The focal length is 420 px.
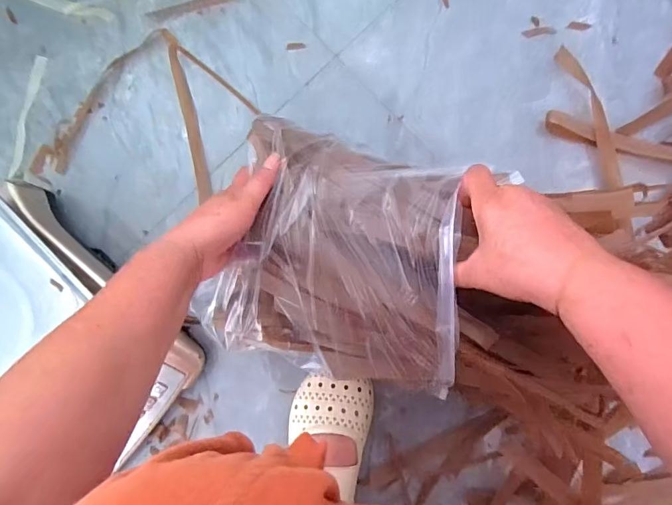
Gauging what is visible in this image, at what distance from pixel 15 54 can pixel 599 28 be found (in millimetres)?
791

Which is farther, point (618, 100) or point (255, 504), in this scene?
point (618, 100)

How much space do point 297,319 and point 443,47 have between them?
1.278 feet

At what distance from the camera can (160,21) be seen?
0.580 metres

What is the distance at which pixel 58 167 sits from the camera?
58.6 centimetres

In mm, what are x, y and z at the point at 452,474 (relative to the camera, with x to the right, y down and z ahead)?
(137, 260, 490)

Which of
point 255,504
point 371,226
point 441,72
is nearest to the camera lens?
point 255,504

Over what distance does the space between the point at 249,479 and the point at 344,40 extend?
0.536 metres

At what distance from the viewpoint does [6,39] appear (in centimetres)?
61.1

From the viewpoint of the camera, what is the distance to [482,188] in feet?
1.001

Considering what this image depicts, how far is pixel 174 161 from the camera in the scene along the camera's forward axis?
0.567m

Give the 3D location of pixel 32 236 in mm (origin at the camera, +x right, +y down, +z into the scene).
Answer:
(-342, -18, 472)

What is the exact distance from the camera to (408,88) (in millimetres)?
530

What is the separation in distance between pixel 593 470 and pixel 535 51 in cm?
46.9

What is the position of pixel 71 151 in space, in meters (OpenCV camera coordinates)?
(-0.371, -0.141, 0.586)

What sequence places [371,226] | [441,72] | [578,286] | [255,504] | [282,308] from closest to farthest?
[255,504] < [578,286] < [371,226] < [282,308] < [441,72]

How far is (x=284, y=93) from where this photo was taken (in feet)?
1.806

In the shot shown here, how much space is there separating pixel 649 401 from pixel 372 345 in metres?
0.204

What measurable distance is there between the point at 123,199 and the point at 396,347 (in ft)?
1.415

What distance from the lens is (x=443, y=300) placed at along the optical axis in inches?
13.01

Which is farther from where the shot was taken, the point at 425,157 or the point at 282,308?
the point at 425,157

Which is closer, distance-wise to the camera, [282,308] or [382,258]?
[382,258]

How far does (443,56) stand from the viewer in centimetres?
52.8
